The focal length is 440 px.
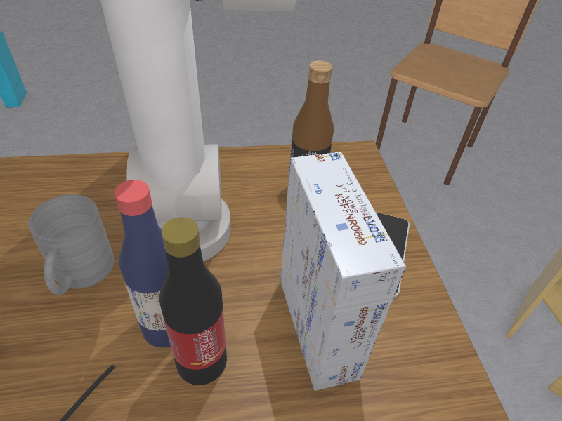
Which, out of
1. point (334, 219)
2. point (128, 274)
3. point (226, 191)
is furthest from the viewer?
point (226, 191)

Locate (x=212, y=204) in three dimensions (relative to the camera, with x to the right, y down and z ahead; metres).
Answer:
(-0.088, -0.008, 0.566)

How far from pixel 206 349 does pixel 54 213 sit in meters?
0.291

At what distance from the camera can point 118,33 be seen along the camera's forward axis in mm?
401

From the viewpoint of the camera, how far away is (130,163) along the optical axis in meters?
0.550

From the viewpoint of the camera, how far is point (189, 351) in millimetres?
449

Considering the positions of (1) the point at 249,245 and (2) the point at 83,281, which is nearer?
(2) the point at 83,281

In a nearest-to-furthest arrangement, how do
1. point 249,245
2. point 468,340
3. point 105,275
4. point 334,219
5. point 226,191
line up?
point 334,219
point 468,340
point 105,275
point 249,245
point 226,191

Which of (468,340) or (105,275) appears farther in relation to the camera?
(105,275)

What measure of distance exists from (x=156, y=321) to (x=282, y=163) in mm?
394

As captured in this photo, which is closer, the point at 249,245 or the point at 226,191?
the point at 249,245

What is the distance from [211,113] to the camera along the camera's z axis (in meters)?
2.481

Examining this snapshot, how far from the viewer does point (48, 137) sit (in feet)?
7.379

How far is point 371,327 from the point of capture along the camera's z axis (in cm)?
42.9

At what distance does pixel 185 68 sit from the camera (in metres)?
0.440

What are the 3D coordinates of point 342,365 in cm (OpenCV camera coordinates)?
(6.6, 16.8, 47.7)

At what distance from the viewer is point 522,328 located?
1600 millimetres

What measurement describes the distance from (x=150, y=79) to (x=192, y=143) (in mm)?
99

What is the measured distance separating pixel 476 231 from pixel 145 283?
1.791 metres

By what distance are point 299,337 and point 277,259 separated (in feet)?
0.432

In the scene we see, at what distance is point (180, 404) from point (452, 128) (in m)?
2.372

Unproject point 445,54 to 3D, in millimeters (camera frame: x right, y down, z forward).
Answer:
(789, -749, 2115)

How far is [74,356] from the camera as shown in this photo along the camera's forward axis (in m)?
0.523
